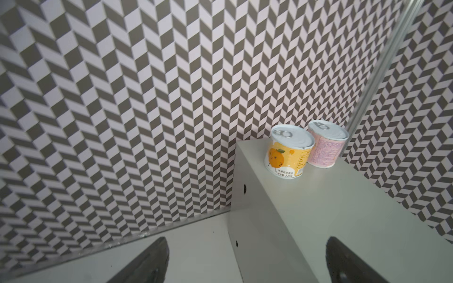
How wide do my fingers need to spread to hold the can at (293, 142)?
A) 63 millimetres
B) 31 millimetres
A
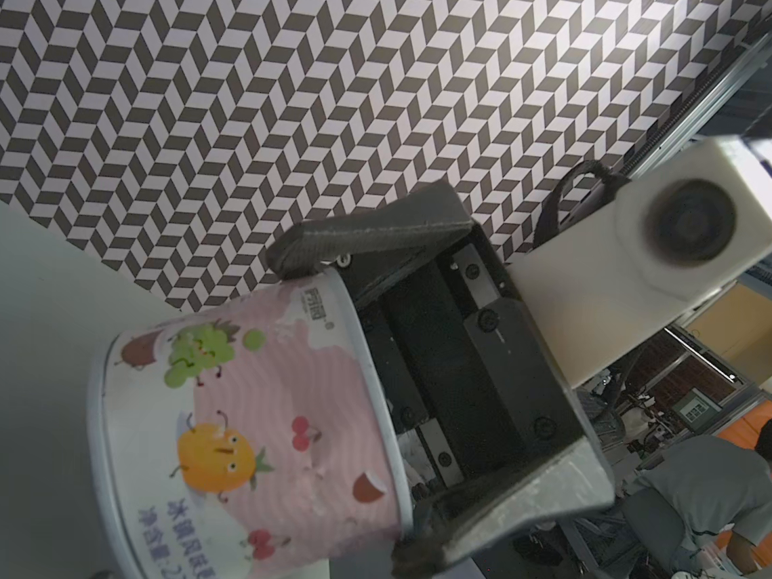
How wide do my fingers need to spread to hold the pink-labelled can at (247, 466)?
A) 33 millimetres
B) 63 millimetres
B
